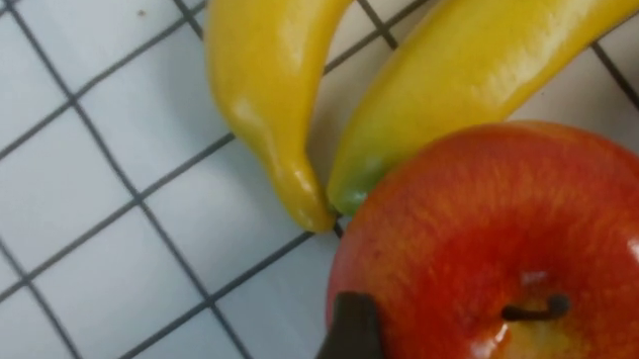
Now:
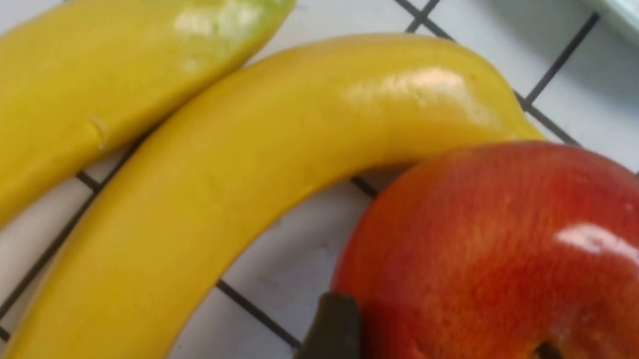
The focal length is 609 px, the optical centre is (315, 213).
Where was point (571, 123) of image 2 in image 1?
out of view
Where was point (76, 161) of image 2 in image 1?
out of view
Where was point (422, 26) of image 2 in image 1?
out of view
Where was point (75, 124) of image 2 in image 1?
out of view
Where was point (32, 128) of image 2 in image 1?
out of view
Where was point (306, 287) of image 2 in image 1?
out of view
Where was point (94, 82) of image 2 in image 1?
out of view
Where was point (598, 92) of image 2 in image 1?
out of view
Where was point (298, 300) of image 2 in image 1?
out of view
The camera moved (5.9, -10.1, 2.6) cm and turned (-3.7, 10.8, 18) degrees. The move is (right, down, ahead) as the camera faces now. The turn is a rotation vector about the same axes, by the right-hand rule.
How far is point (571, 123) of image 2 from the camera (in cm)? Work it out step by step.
Same point in image 1: out of view, so can't triangulate
Estimated depth: about 17.6 cm
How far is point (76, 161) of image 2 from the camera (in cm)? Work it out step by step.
Same point in image 1: out of view, so can't triangulate
Estimated depth: about 15.6 cm
